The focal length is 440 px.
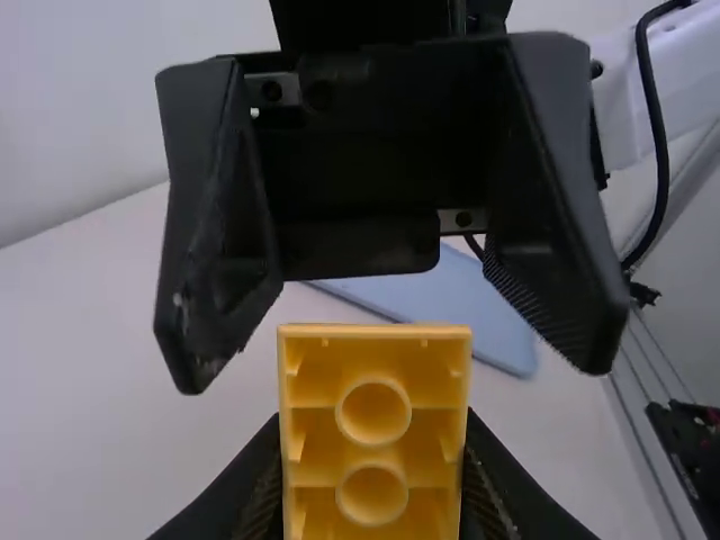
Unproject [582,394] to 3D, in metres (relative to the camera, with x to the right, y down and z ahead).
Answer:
(0.272, 0.154, 0.558)

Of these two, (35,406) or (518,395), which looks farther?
(518,395)

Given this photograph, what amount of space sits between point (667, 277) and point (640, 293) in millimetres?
132

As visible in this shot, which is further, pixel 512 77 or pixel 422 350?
pixel 512 77

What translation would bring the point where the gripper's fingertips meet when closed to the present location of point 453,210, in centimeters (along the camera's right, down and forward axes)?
(2.7, -5.5, 4.8)

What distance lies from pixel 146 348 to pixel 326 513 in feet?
1.130

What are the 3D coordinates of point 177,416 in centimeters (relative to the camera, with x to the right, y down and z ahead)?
(-14.5, 10.7, 32.8)

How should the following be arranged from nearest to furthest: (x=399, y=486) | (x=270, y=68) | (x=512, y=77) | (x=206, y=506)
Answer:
(x=206, y=506) < (x=399, y=486) < (x=512, y=77) < (x=270, y=68)

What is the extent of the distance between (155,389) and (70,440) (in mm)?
65

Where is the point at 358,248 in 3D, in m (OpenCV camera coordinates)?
(-0.004, -0.008, 0.142)

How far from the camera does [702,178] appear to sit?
2.583 feet

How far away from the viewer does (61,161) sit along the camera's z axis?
1.506 feet

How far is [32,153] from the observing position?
1.382 ft

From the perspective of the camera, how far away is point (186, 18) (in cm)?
55.5

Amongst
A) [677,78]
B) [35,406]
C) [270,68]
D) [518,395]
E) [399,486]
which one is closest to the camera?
[399,486]

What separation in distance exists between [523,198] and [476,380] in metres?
0.439

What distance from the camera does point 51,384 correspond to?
313 millimetres

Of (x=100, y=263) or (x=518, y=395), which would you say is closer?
(x=100, y=263)

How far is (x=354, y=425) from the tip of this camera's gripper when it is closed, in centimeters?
2.1

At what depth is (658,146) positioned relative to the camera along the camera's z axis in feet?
0.694

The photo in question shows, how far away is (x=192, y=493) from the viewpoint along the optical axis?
0.941 ft

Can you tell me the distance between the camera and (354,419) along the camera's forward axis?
0.252 ft

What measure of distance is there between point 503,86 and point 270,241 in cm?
7.3

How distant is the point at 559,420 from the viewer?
495mm

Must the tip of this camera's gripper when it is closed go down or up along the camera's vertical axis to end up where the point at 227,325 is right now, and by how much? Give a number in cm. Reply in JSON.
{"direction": "up", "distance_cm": 2.5}

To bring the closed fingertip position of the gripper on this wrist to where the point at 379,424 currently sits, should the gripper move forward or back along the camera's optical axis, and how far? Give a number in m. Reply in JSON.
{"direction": "back", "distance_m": 0.018}
